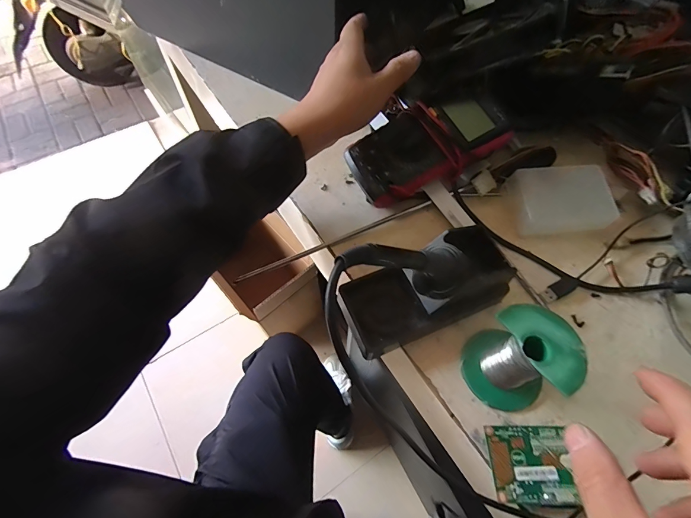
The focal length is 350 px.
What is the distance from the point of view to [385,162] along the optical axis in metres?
0.367

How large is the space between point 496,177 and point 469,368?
21.4 cm

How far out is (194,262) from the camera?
29.1 centimetres

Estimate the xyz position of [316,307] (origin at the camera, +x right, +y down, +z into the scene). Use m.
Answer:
(-0.083, 0.141, 0.997)

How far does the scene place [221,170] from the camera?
10.83 inches

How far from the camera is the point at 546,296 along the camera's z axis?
1.125 feet

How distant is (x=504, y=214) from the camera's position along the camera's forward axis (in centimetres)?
39.3

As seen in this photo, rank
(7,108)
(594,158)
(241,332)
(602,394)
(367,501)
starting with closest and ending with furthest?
1. (602,394)
2. (594,158)
3. (367,501)
4. (241,332)
5. (7,108)

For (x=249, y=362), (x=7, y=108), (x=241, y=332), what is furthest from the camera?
(x=7, y=108)

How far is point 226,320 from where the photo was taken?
110.1cm

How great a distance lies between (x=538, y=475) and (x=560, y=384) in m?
0.076

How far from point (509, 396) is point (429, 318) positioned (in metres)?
0.092

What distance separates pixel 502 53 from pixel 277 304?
2.146 feet

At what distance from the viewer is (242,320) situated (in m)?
1.113

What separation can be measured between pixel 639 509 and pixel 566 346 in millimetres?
125

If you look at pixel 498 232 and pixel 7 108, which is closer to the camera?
pixel 498 232

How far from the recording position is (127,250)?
0.851ft

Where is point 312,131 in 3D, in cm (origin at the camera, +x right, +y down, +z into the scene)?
(-2.9, -11.2, 30.3)

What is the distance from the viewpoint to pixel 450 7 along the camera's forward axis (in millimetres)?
548

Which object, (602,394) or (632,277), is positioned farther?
(632,277)

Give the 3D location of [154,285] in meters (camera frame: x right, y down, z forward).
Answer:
(-0.149, 0.021, 0.270)

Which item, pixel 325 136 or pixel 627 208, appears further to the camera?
pixel 627 208

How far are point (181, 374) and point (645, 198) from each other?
3.734 feet
